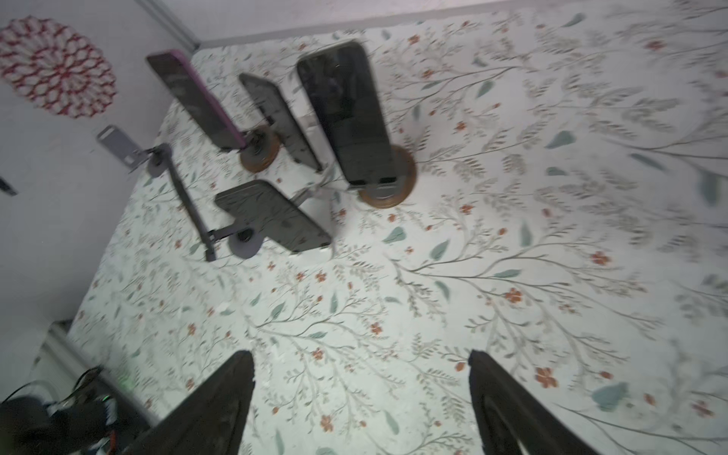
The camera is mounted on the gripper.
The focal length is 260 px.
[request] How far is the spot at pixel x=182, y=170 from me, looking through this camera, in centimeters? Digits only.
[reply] 55.9
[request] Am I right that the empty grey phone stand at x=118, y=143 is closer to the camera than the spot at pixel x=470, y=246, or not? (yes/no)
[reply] No
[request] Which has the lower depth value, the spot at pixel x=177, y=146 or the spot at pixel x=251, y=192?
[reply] spot at pixel x=251, y=192
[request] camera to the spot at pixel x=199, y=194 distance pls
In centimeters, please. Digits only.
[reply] 51.5
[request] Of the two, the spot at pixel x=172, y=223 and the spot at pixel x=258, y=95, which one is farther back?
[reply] spot at pixel x=172, y=223
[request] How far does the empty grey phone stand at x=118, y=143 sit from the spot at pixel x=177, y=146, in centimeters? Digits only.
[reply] 10.0
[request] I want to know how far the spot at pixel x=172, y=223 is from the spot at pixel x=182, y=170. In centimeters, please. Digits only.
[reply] 11.6
